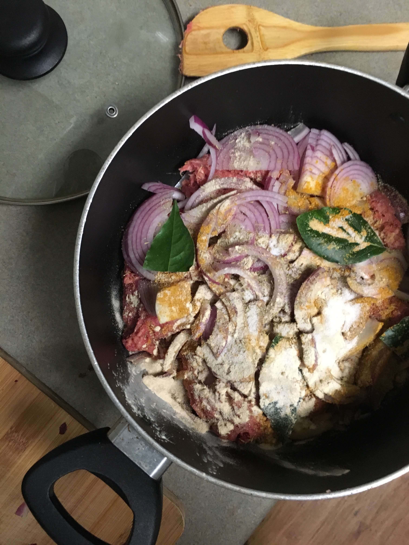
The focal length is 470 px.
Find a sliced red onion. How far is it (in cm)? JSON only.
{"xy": [220, 224], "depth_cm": 33.2}
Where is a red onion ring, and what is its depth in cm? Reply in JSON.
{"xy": [258, 147], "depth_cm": 34.3}
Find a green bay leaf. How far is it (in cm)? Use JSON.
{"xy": [346, 238], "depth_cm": 31.8}
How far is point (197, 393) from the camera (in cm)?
31.8
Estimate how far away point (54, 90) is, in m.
0.353
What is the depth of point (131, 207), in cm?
34.2
